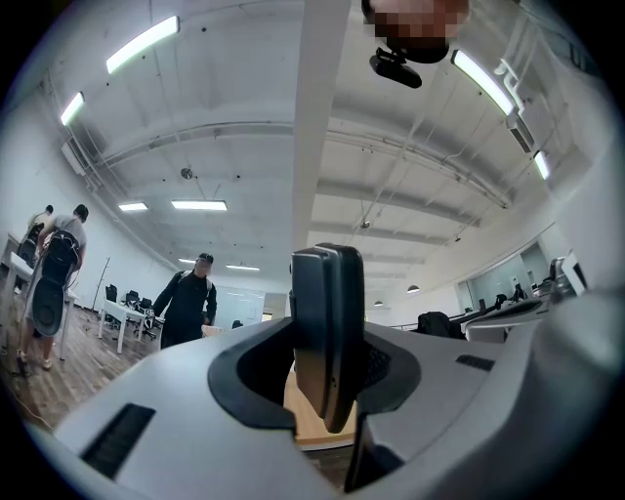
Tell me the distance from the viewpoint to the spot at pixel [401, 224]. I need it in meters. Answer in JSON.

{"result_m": 4.32}

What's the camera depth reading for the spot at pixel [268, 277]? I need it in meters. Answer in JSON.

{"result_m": 6.60}

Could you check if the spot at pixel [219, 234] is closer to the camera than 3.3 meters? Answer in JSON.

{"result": false}

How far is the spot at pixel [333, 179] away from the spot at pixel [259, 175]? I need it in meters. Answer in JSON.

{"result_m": 1.62}

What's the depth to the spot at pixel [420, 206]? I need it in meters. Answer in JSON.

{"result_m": 3.41}

